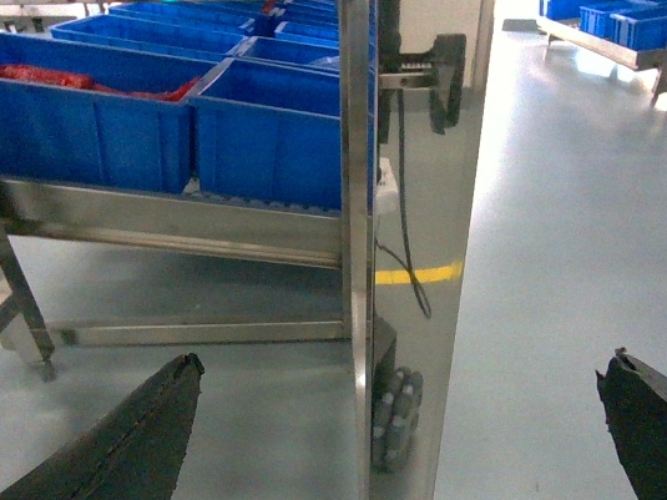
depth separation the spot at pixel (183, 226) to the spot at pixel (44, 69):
8.5in
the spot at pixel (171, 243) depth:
36.0in
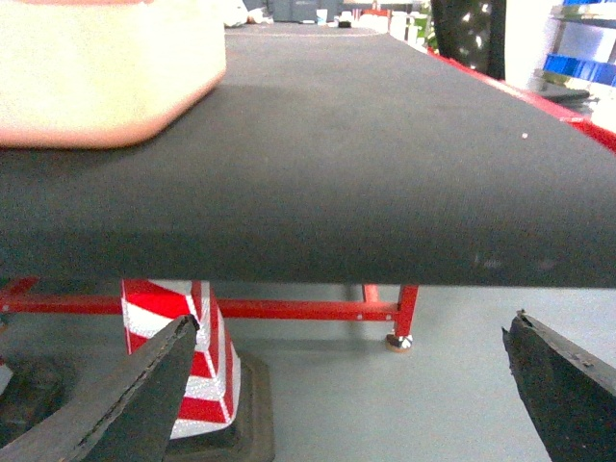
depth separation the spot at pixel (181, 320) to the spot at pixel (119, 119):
6.3in
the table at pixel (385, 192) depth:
10.5in
